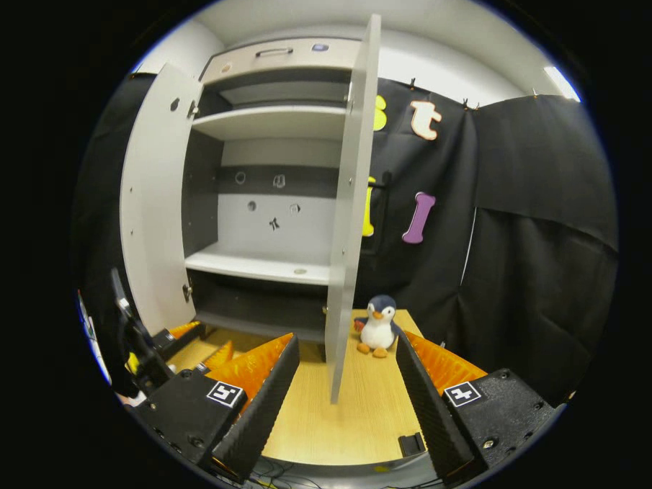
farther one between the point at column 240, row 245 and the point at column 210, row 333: The point at column 240, row 245.
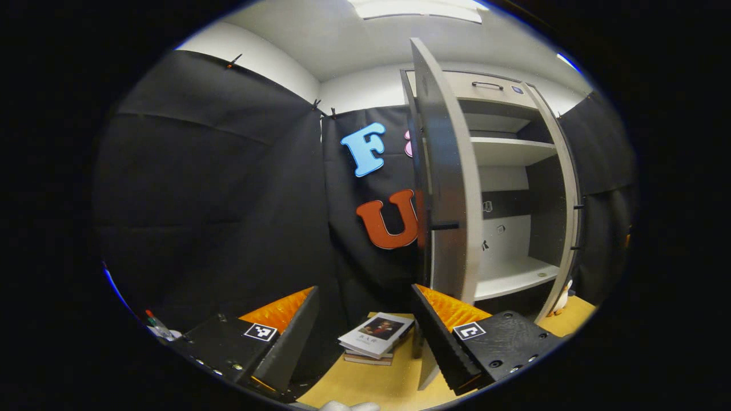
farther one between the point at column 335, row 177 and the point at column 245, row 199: The point at column 335, row 177.
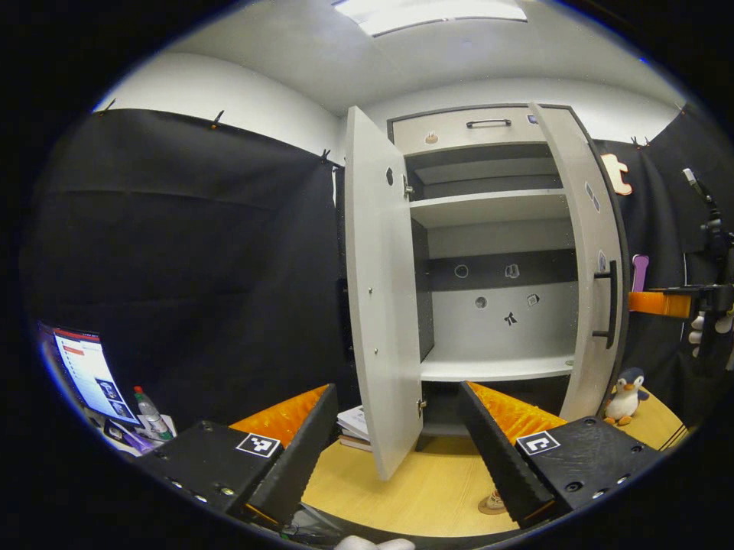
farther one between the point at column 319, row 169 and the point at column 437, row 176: The point at column 319, row 169.
